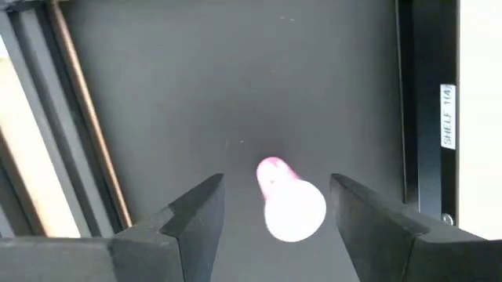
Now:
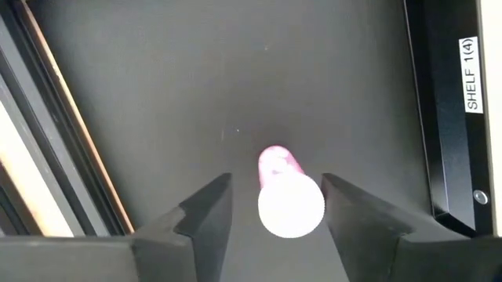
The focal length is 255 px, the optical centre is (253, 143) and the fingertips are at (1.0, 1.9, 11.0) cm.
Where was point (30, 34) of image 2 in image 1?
[57, 34]
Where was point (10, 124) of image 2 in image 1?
[30, 115]
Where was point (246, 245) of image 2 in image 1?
[244, 246]
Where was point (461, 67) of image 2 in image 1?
[440, 108]
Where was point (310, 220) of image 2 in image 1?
[310, 224]
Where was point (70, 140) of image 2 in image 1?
[83, 135]
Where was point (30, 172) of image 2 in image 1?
[41, 166]
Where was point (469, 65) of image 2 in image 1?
[447, 108]
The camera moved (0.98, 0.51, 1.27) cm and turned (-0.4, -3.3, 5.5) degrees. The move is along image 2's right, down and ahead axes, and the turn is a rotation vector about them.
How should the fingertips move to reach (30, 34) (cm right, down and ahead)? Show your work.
In image 1: (57, 34)
Lens distortion: small
Without the rotation = (57, 34) rotated by (0.4, 3.3, -5.5) degrees = (70, 54)
Shift in x = 70 - 30 = 40 px
Pixels from centre = 70 - 253 = -183 px
Depth = (focal length · move right - pixels from centre · move ahead) / shift = (255 · 0.98 - (-183) · 1.27) / 40 = (249.9 - (-232.41)) / 40 = 482.31 / 40 = 12.1 cm
Right of the camera ≈ -10.7 cm
Down from the camera ≈ -5.3 cm
Offset = (right, down, depth) - fingertips = (-10.7, -5.3, 12.1) - (1.0, 1.9, 11.0) = (-11.7, -7.2, 1.1) cm
Would closing now pinch that exact spot? no
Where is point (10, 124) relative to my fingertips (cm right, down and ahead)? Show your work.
In image 1: (30, 115)
Lens distortion: small
Without the rotation = (30, 115) rotated by (0.4, 3.3, -5.5) degrees = (53, 134)
Shift in x = 53 - 10 = 43 px
Pixels from centre = 53 - 253 = -200 px
Depth = (focal length · move right - pixels from centre · move ahead) / shift = (255 · 0.98 - (-200) · 1.27) / 43 = (249.9 - (-254)) / 43 = 503.9 / 43 = 11.7 cm
Right of the camera ≈ -11.3 cm
Down from the camera ≈ -0.9 cm
Offset = (right, down, depth) - fingertips = (-11.3, -0.9, 11.7) - (1.0, 1.9, 11.0) = (-12.3, -2.8, 0.7) cm
Would closing now pinch that exact spot? no
